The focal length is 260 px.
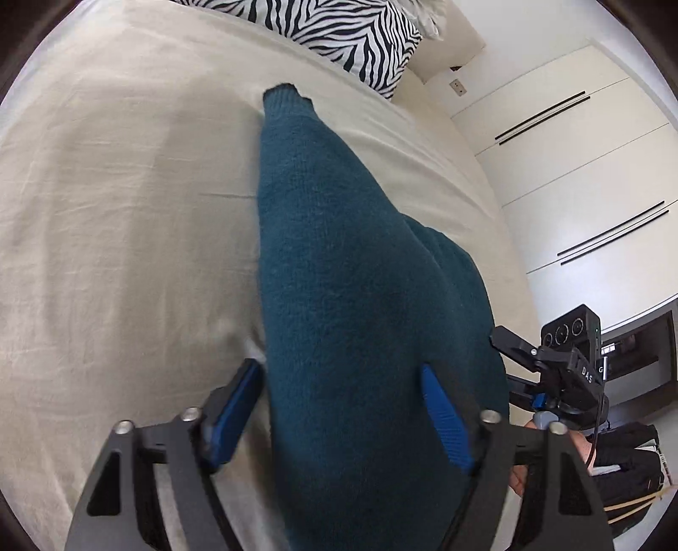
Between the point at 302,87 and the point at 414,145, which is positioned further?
the point at 414,145

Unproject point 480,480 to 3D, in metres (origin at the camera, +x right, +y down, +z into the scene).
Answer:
(0.034, 0.046, 0.045)

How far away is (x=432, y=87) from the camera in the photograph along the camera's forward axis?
4.800 feet

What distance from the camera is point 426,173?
358mm

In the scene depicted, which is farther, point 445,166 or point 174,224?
point 445,166

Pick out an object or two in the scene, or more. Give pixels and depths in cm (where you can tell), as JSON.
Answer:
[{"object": "cream bed sheet", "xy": [126, 211], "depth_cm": 8.6}, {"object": "zebra-print pillow", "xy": [360, 38]}, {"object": "dark teal knit sweater", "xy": [348, 271], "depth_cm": 10.4}]

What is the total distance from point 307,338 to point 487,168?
2.115m

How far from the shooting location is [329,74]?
0.309 m

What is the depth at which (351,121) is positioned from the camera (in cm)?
27.0

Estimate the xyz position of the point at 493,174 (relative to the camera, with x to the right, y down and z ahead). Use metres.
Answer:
(1.146, -0.891, 1.553)

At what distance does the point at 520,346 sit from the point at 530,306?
25.74 inches

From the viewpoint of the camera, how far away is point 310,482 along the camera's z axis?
0.079 meters

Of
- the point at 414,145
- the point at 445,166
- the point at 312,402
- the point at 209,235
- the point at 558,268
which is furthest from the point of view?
the point at 558,268

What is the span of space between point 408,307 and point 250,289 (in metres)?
0.076

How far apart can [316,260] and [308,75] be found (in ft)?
1.062

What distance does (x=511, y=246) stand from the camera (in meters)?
0.682

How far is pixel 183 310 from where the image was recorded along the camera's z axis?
0.096 meters

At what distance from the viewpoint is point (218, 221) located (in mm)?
120
